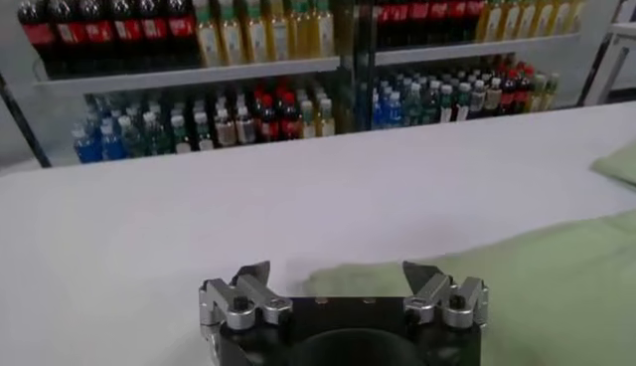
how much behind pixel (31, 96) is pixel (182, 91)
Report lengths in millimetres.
304 mm

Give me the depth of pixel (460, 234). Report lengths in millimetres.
286 mm

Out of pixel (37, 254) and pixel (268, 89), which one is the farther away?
Pixel (268, 89)

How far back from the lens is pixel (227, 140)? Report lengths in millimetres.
1130 mm

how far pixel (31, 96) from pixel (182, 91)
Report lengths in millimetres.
442 mm

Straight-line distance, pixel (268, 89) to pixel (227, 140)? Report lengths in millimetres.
248 mm

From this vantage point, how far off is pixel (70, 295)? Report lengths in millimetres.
239 mm

